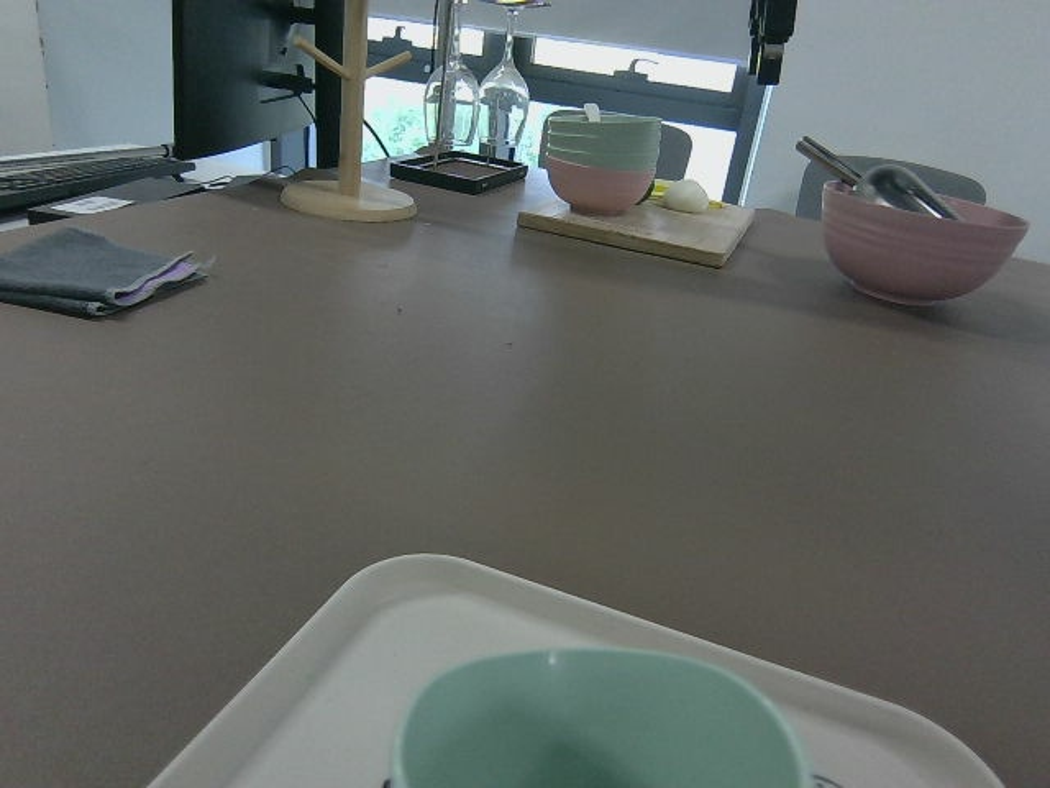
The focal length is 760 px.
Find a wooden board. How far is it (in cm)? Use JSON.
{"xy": [706, 238], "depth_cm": 84.6}
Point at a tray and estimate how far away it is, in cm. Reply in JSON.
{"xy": [315, 721], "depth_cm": 22.6}
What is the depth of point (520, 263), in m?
0.72
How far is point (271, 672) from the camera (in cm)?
22.9
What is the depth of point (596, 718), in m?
0.18
